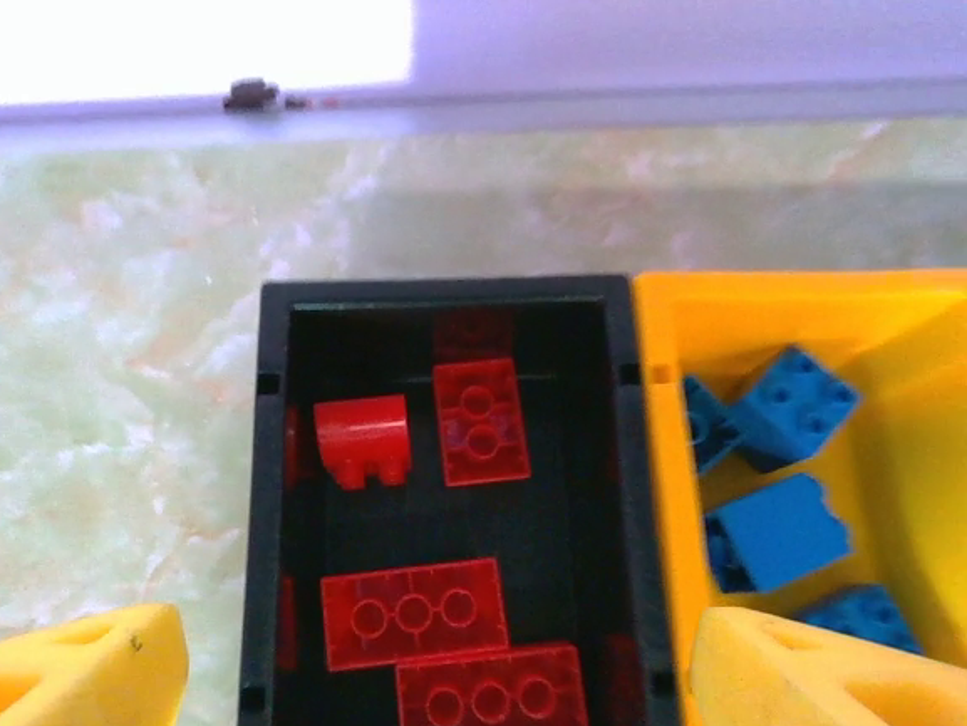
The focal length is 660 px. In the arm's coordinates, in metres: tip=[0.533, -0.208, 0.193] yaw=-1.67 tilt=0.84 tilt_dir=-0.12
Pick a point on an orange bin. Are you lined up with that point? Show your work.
Orange bin: pixel (652, 409)
Spot straight below the gripper: (429, 607)
Gap right in the picture ≈ 0.067 m
Gap up in the picture ≈ 0.057 m
Picture right, in the arm's axes = (cos(yaw), sin(yaw)) = (cos(-1.67), sin(-1.67)) = (-0.099, -0.995)
Picture up, in the arm's axes = (-sin(yaw), cos(yaw)) = (0.995, -0.099)
Move = gap right · picture right + gap up · picture up = 0.067 · (-0.099, -0.995) + 0.057 · (0.995, -0.099) = (0.050, -0.072) m
Target = tip + move = (0.533, -0.208) + (0.050, -0.072) = (0.583, -0.280) m
Length of the move = √(0.050² + (-0.072)²) = 0.088 m
Lined up (within 0.02 m)? 0.088 ≥ 0.02, so no
